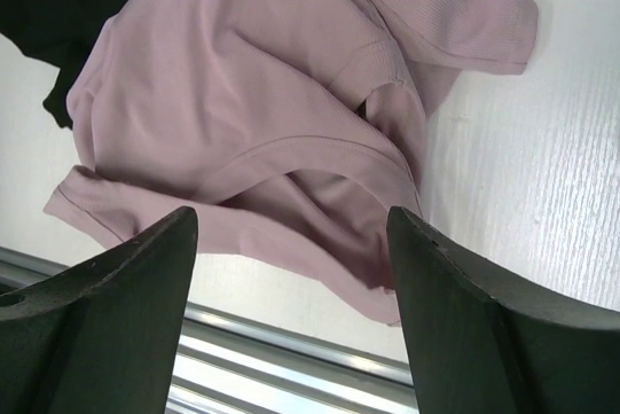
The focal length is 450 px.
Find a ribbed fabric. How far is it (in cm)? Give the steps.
Pixel: (248, 94)
Endpoints: (120, 12), (422, 163)
Size in the image = √((422 - 120)² + (163 - 12)²) = 338 px
Physical size ≈ 22.3 cm
Depth = focal length · physical size / size in the image = 450 · 22.3 / 338 = 29.7 cm
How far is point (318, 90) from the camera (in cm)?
29.1
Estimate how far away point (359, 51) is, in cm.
26.5
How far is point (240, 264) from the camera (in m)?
0.35
